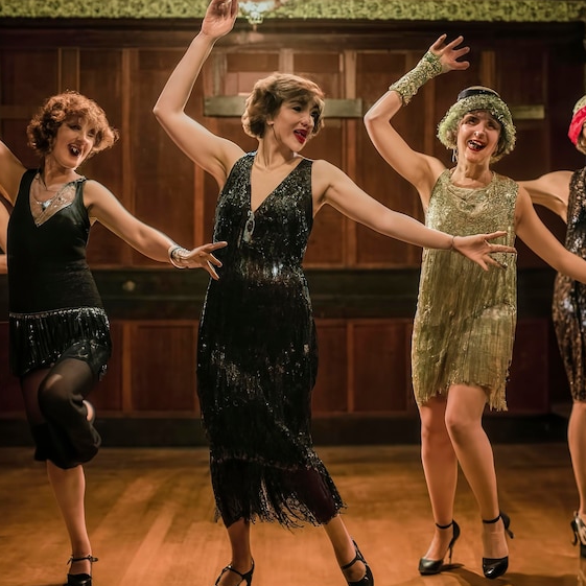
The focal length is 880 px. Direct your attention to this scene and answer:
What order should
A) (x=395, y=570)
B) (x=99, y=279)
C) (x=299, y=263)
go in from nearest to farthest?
1. (x=299, y=263)
2. (x=395, y=570)
3. (x=99, y=279)

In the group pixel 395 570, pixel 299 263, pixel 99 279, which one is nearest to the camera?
pixel 299 263

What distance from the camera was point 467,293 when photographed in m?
3.08

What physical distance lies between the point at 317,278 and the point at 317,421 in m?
0.89

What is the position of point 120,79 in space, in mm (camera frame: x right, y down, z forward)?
(-1053, -1302, 5329)

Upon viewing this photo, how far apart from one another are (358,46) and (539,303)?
196 centimetres

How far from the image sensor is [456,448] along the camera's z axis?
2.99 metres

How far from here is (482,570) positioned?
3172 mm

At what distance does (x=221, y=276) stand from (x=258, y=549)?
1318 mm

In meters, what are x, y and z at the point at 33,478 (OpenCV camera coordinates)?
(-1.37, 0.99, 4.65)

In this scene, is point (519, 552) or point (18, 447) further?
point (18, 447)

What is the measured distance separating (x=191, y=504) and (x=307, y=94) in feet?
7.37

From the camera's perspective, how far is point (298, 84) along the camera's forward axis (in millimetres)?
2675

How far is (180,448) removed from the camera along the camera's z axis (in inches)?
211

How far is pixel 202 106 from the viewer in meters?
5.35

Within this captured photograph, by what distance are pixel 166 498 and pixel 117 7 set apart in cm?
292

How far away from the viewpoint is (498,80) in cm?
544

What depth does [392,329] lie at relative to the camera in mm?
5456

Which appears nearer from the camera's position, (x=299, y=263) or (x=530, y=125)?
(x=299, y=263)

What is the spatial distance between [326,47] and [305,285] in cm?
304

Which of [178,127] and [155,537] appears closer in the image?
[178,127]

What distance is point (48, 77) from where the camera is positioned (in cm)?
530

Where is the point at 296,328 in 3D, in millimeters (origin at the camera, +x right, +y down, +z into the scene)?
(9, 108, 2672)
